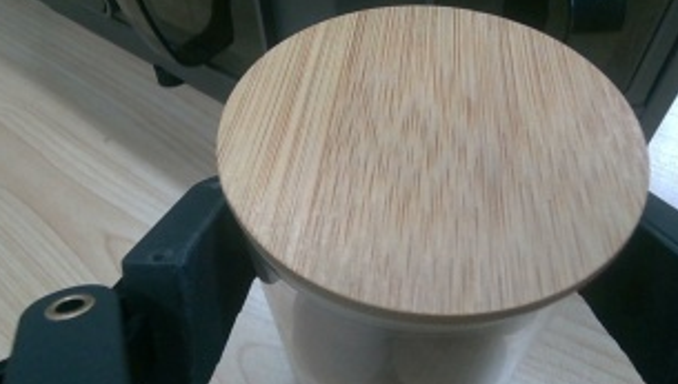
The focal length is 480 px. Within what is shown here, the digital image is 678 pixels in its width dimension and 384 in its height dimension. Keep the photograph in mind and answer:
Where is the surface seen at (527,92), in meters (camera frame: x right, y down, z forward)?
(0.032, -0.017, 0.080)

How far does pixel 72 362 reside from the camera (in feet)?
0.185

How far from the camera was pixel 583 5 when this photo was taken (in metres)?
0.120

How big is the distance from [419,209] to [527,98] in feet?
0.098

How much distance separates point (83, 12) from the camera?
0.304 m

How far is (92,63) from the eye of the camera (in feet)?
0.957

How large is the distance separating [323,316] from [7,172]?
0.229 meters

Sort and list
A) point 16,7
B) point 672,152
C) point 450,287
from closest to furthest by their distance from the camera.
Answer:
1. point 450,287
2. point 672,152
3. point 16,7

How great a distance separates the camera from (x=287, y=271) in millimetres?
64

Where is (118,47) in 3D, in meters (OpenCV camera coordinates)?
(-0.135, -0.089, 0.302)

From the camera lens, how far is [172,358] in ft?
0.237

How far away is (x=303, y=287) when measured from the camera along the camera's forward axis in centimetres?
6.5

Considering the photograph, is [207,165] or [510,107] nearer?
[510,107]

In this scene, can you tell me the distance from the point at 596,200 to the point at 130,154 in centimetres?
22.1

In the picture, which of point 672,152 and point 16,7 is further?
point 16,7

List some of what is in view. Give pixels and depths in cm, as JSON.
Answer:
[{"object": "jar", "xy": [434, 158], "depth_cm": 7.2}]

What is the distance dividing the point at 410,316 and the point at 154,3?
16.9 cm

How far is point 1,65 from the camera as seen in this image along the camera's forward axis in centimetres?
29.5
